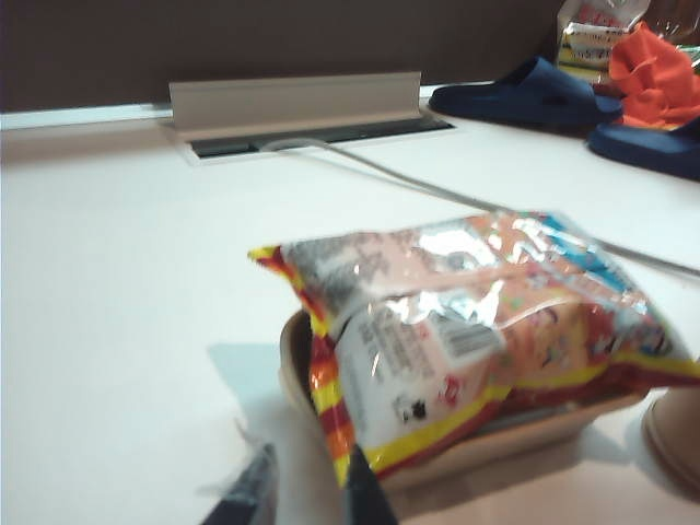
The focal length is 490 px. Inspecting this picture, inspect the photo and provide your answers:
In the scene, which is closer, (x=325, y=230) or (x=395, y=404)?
(x=395, y=404)

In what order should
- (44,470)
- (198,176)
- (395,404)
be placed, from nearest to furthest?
(395,404)
(44,470)
(198,176)

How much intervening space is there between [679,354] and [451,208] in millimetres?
295

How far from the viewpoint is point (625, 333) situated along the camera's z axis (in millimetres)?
217

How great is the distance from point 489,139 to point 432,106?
13.5 cm

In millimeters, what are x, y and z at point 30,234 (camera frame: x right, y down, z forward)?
(-254, -23, 385)

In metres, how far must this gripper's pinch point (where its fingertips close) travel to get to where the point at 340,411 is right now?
0.099

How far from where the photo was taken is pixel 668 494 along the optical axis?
251 mm

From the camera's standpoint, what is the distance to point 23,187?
1.460 feet

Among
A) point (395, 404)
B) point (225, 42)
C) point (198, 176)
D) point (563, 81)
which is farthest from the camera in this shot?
point (563, 81)

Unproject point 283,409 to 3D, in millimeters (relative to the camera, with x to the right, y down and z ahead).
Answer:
(-41, 80, 271)

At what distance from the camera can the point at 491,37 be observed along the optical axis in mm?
809

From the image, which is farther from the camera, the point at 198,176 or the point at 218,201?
the point at 198,176

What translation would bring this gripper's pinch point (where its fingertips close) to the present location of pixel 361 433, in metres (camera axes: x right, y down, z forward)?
(0.010, 0.024, 0.086)

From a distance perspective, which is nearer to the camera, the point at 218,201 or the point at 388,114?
the point at 218,201

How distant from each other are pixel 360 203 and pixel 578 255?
26.3 centimetres

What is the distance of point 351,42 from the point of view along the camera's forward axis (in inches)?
26.82

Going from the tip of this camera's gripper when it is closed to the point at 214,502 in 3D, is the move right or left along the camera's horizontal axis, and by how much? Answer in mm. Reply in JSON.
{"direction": "left", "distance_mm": 56}

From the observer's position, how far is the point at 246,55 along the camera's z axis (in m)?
0.618

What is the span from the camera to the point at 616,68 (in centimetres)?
78.7

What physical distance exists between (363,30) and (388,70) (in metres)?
0.078

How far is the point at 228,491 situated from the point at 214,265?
0.187m

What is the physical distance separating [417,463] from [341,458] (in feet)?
0.096

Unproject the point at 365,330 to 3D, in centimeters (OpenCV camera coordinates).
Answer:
(0.3, 2.7, 20.0)

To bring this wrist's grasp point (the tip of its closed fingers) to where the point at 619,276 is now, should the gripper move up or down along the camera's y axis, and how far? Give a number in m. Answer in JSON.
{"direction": "up", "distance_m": 0.032}

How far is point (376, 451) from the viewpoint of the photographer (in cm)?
17.6

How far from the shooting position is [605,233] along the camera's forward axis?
0.486m
